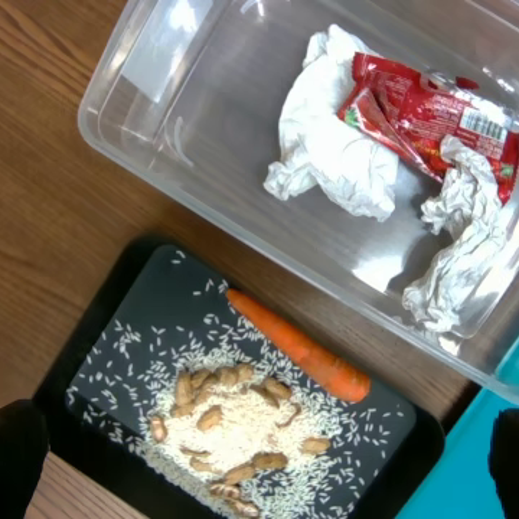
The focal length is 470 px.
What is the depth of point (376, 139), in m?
0.323
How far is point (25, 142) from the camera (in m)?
0.376
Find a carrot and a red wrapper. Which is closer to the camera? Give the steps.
Carrot: pixel (336, 375), depth ≈ 34.4 cm
Red wrapper: pixel (407, 107), depth ≈ 30.9 cm
Comparison: 30.9 < 34.4
Answer: red wrapper
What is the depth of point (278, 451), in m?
0.374
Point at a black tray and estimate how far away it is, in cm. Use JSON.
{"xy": [92, 426], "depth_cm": 38.5}
